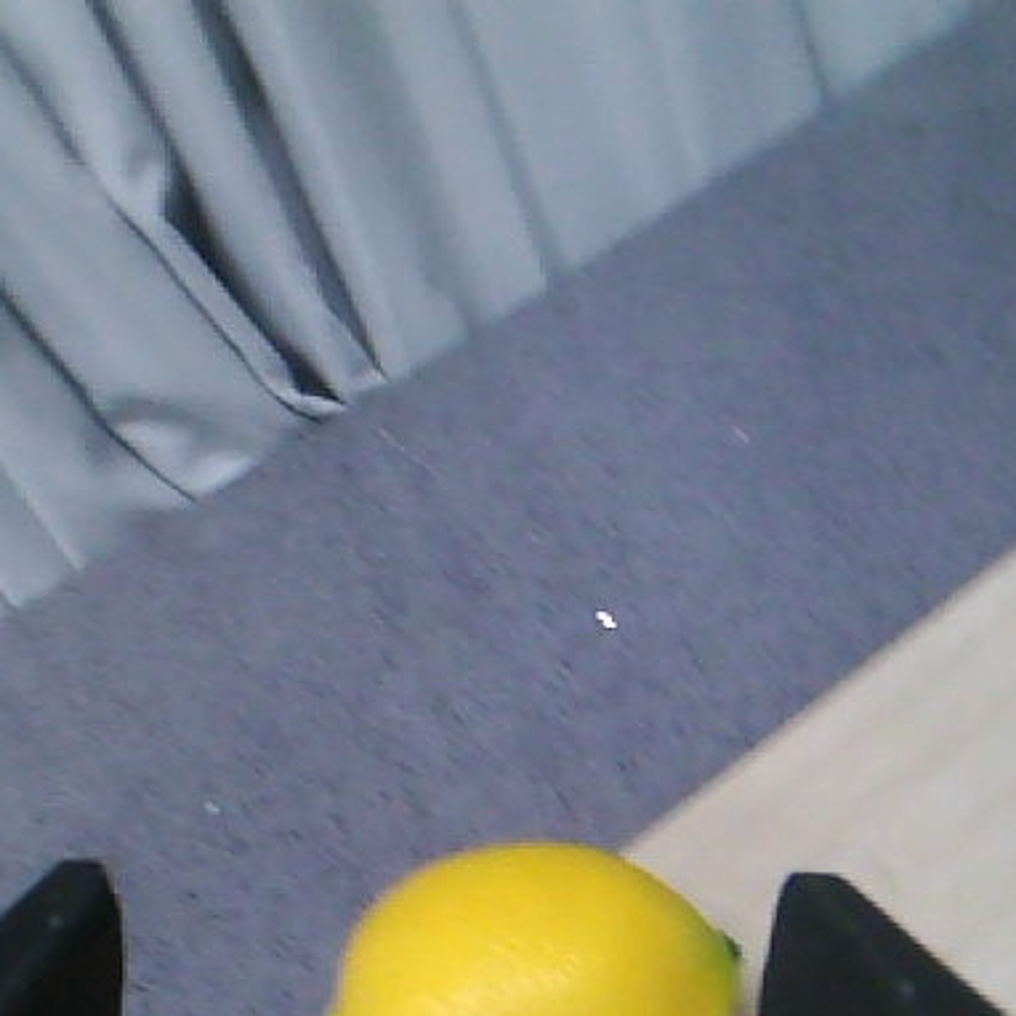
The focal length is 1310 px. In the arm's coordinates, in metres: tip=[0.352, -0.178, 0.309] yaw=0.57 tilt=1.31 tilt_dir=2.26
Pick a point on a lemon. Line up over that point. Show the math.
Lemon: pixel (533, 1009)
Where the gripper would land: below the image
Gap right in the image ~ -0.026 m
Gap up in the image ~ 0.081 m
Image right, in the arm's axes = (cos(yaw), sin(yaw)) = (cos(0.57), sin(0.57)) = (0.842, 0.540)
Image up, in the arm's axes = (-sin(yaw), cos(yaw)) = (-0.540, 0.842)
Move = gap right * image right + gap up * image up = -0.026 * (0.842, 0.540) + 0.081 * (-0.540, 0.842) = (-0.066, 0.054) m
New position = tip + move = (0.352, -0.178) + (-0.066, 0.054) = (0.286, -0.124) m
Length of the move = sqrt((-0.066)**2 + 0.054**2) = 0.085 m
Lined up to begin with (within 0.02 m)? 0.085 >= 0.02, so no
